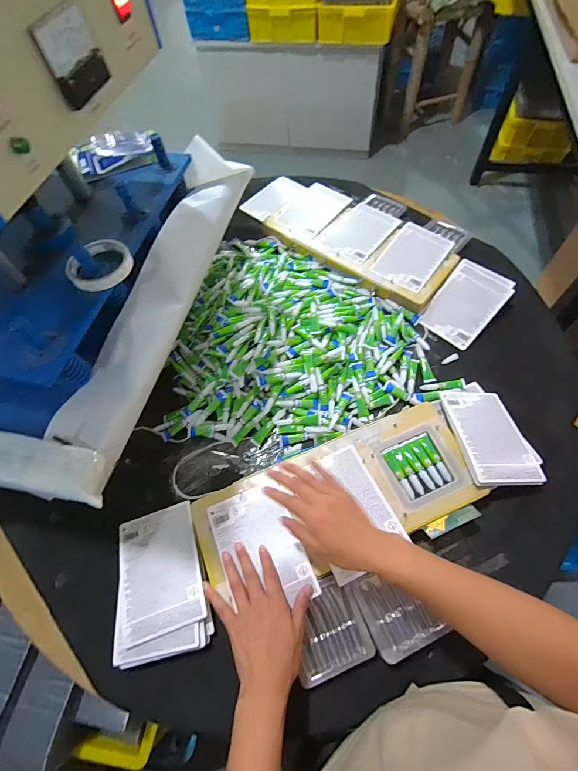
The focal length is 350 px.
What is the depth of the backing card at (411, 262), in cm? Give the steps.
Opposite edges: (432, 231), (390, 284)
Real size ≈ 14.4 cm
Size in pixels = √((432 - 390)² + (284 - 231)²) = 68 px
Depth = focal length × real size / size in pixels = 350 × 14.4 / 68 = 74.1 cm
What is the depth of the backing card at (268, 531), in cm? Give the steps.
Opposite edges: (241, 491), (292, 605)
Real size ≈ 18.0 cm
Size in pixels = √((292 - 241)² + (605 - 491)²) = 125 px
Depth = focal length × real size / size in pixels = 350 × 18.0 / 125 = 50.4 cm
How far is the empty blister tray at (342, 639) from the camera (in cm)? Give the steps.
Opposite edges: (329, 575), (329, 680)
Real size ≈ 14.0 cm
Size in pixels = 680 - 575 = 105 px
Depth = focal length × real size / size in pixels = 350 × 14.0 / 105 = 46.7 cm
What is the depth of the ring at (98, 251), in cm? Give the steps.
Opposite edges: (65, 266), (134, 265)
Real size ≈ 10.0 cm
Size in pixels = √((134 - 65)² + (266 - 265)²) = 69 px
Depth = focal length × real size / size in pixels = 350 × 10.0 / 69 = 50.7 cm
